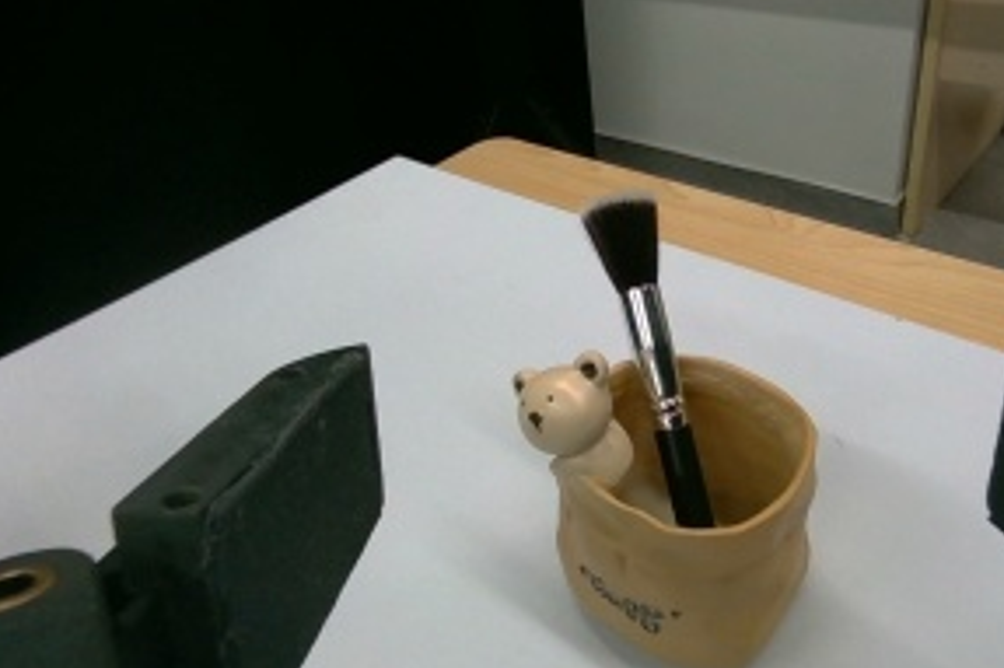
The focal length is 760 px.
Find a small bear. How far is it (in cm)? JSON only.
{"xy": [564, 400], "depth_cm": 20.5}
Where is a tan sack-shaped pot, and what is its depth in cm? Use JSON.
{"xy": [683, 589], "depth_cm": 21.1}
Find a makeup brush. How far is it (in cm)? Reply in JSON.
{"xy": [620, 222], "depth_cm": 23.8}
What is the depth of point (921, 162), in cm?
143.6
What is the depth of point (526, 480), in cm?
31.8
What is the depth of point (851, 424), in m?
0.323
